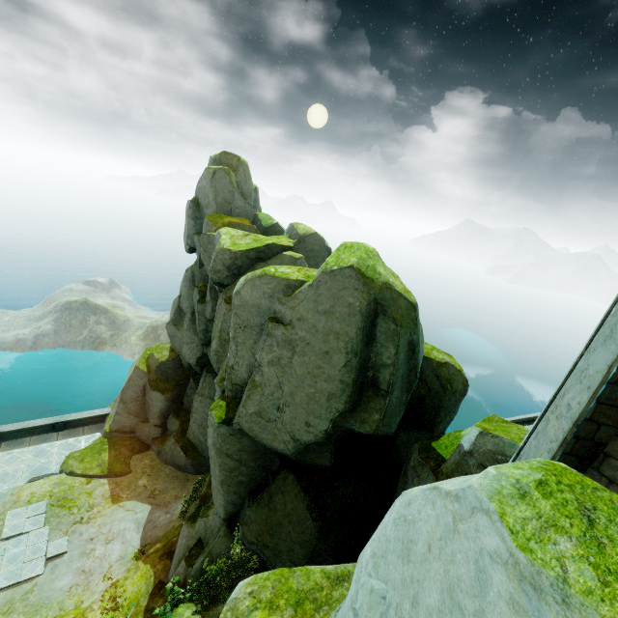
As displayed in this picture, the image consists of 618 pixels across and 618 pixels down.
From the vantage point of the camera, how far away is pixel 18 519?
15953 mm

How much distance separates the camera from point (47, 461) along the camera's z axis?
20188 mm

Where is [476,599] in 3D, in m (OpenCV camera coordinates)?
(0.94, 1.63, 1.74)

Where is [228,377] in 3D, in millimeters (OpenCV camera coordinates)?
(-2401, 2028, 9203)

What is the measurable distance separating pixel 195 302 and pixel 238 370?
11569 millimetres

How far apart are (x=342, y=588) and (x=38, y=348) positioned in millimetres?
62414

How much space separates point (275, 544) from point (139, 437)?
18.9m

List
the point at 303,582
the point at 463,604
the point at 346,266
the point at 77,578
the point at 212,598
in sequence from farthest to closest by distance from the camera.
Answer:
the point at 77,578 > the point at 212,598 > the point at 346,266 > the point at 303,582 > the point at 463,604

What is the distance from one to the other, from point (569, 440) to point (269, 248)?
34.7 ft

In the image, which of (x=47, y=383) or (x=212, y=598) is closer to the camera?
(x=212, y=598)

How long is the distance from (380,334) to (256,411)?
3.82 metres

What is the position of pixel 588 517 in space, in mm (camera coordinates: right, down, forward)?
(1658, 1234, 1833)

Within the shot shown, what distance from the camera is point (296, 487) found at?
8.19 m

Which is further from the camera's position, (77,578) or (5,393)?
(5,393)

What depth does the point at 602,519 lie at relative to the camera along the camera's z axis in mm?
1836

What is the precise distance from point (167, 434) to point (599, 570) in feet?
82.2

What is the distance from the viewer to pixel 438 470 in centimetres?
767

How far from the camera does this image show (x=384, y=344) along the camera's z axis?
7.29 metres

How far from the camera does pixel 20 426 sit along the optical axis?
2128 cm

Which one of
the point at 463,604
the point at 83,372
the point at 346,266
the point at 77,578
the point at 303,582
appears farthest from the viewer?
the point at 83,372

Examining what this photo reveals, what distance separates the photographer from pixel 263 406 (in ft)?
26.4

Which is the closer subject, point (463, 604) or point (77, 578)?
point (463, 604)

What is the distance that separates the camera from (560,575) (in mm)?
1532
